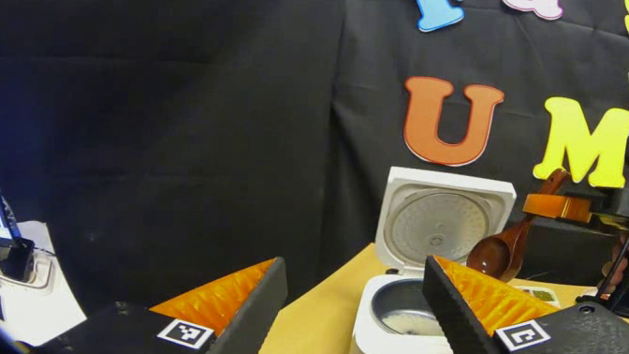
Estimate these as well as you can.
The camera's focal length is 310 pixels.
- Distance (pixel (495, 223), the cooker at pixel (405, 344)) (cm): 27.9
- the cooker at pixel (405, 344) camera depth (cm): 31.5
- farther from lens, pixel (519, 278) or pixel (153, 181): pixel (519, 278)
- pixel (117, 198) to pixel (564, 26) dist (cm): 131.7
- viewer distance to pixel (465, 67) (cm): 76.7
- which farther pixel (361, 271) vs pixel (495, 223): pixel (361, 271)
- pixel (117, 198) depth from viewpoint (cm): 56.0
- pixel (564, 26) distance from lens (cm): 55.0
